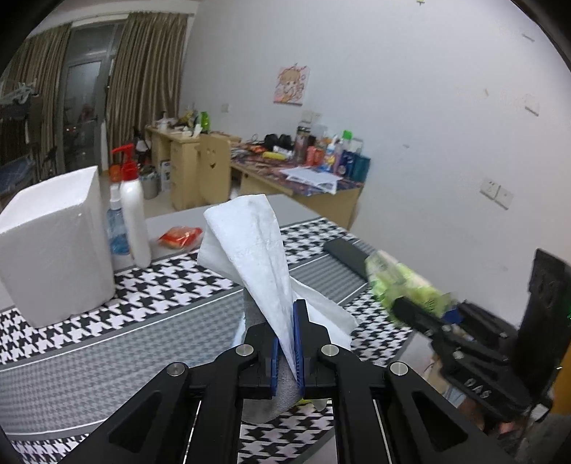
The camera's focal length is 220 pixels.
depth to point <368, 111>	1042 mm
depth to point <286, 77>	1352 mm
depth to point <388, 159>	1045 mm
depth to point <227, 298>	308 mm
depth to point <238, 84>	1756 mm
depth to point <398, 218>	1079 mm
